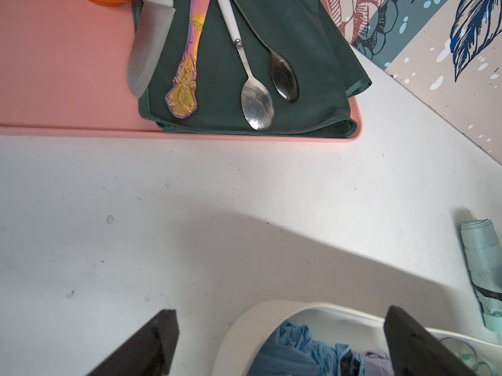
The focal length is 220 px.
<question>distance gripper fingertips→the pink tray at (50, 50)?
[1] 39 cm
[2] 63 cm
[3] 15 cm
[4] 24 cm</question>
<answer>4</answer>
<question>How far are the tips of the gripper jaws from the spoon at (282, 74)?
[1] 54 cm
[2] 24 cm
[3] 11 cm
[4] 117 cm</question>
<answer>2</answer>
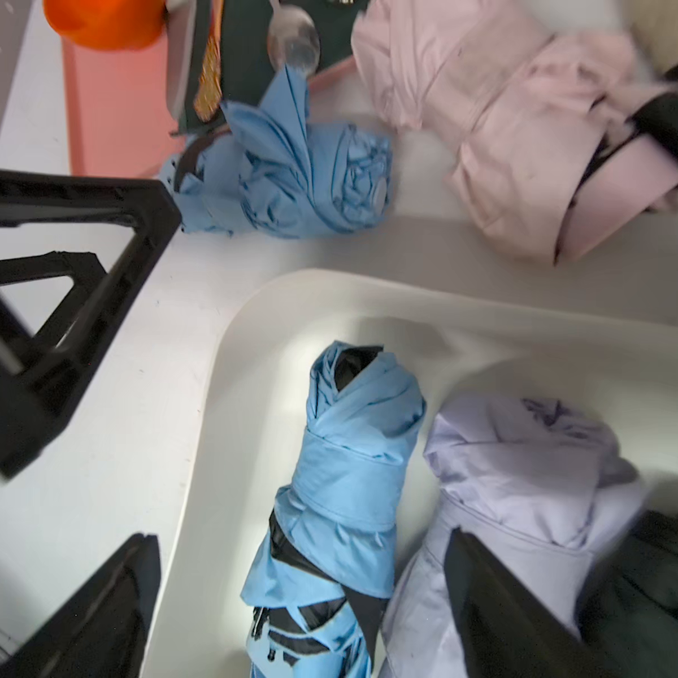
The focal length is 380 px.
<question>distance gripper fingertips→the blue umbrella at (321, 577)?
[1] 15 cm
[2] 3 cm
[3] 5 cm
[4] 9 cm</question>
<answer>4</answer>
